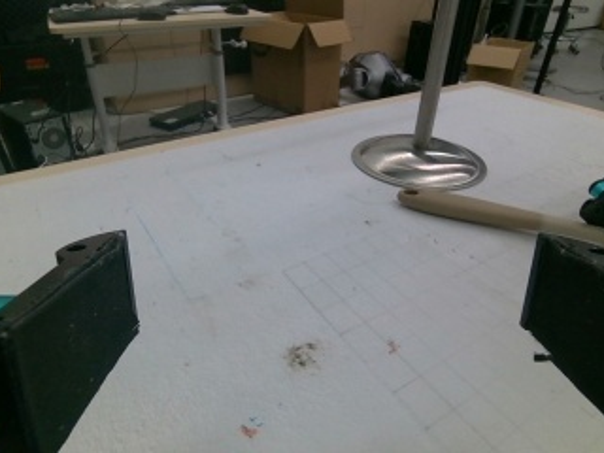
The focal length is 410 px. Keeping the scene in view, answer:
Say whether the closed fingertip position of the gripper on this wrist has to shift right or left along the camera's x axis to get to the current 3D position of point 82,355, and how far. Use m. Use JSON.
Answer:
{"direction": "left", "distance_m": 0.044}

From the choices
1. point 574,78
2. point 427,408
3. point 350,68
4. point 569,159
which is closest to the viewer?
point 427,408

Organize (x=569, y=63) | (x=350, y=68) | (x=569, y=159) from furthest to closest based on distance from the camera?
(x=569, y=63) → (x=350, y=68) → (x=569, y=159)

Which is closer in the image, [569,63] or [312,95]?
[312,95]

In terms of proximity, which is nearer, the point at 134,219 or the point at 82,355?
the point at 82,355

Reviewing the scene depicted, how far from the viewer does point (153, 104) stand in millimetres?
2380

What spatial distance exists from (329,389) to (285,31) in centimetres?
218.5

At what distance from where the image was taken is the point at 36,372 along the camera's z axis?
58mm

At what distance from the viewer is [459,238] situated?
0.349 meters

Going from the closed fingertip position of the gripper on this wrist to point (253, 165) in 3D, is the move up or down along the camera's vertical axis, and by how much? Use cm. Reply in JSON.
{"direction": "up", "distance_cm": 7.5}

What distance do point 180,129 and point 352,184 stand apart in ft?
6.503

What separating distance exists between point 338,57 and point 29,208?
2.189 metres

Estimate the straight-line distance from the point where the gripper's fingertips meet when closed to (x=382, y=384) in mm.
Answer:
147

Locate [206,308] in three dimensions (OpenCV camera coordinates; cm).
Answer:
(-6.4, 5.5, 27.1)

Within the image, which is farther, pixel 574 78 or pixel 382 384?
pixel 574 78

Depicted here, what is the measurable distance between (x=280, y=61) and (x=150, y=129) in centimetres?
82.6

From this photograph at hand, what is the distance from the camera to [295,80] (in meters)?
2.285

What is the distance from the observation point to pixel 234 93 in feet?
8.650

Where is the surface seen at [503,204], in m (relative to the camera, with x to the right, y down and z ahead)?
(0.176, -0.019, 0.364)

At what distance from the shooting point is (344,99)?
2.542 metres

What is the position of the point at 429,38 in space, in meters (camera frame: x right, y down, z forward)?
(0.882, -1.306, 2.859)

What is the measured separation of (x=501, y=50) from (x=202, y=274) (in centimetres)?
270.6

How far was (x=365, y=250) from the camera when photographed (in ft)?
1.087

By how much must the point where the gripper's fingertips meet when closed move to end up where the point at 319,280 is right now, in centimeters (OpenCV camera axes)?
(0.7, 3.3, 18.6)

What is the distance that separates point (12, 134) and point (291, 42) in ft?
4.451

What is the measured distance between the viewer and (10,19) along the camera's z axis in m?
2.276

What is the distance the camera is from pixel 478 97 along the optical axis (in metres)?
0.696
